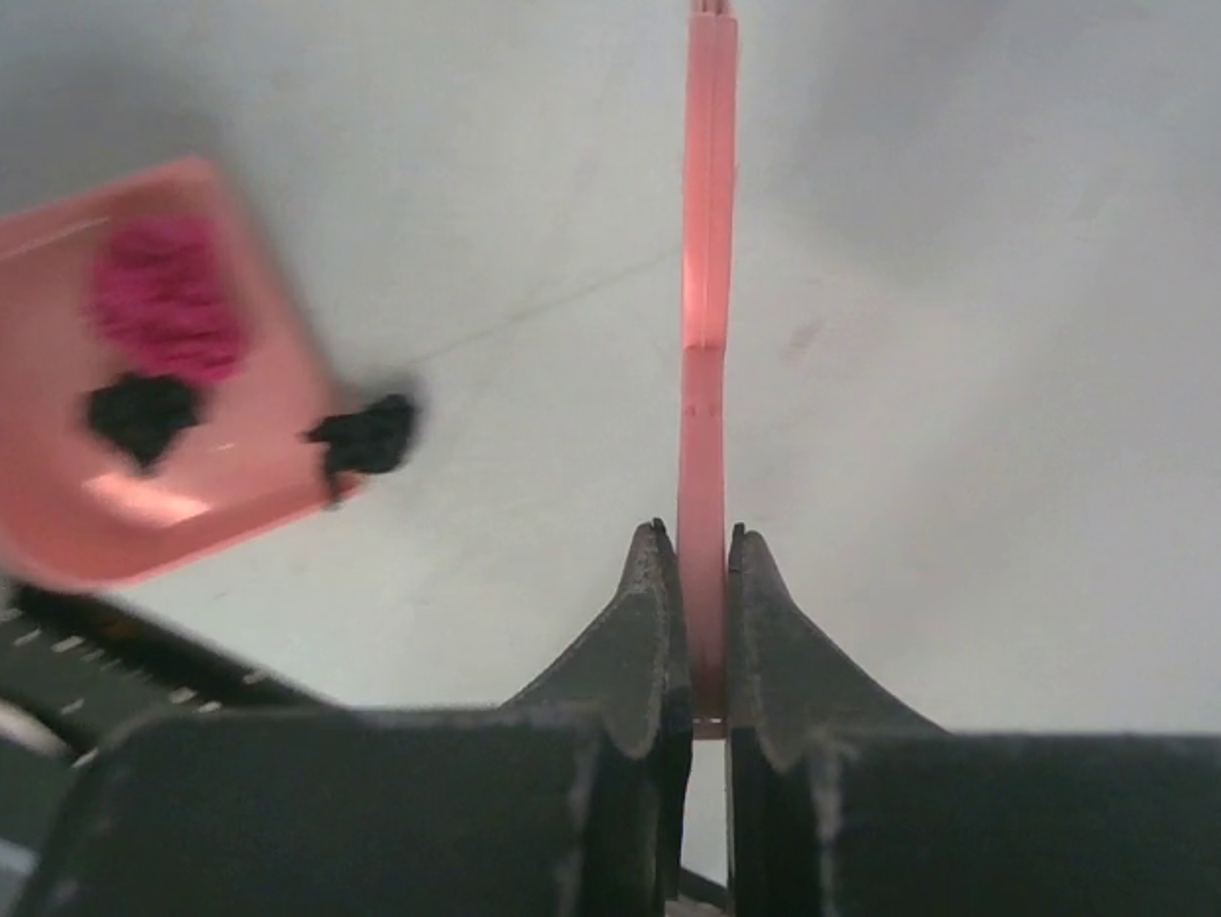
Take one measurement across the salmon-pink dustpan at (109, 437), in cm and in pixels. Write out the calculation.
Actual size ≈ 15.3 cm
Edges: (34, 211), (154, 570)
Size in the image = sqrt((154 - 34)^2 + (570 - 211)^2) = 379 px
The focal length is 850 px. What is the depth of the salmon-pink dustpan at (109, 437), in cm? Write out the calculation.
Depth = focal length * actual size / size in the image = 850 * 15.3 / 379 = 34.3 cm
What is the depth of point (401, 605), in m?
0.40
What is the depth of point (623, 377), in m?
0.37
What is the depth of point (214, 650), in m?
0.40
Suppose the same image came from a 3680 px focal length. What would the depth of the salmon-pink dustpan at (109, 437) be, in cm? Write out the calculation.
Depth = focal length * actual size / size in the image = 3680 * 15.3 / 379 = 148.6 cm
